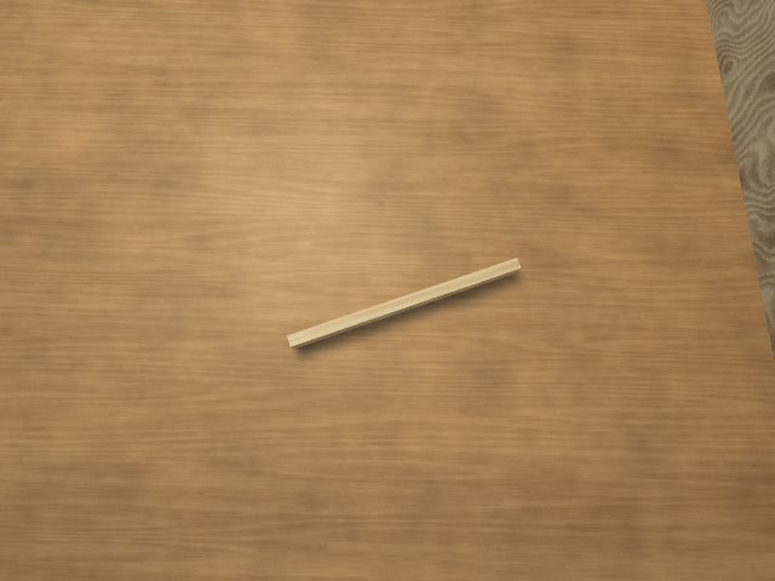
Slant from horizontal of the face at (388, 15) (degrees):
0
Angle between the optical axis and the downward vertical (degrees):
12
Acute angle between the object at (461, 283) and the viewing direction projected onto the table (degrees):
69
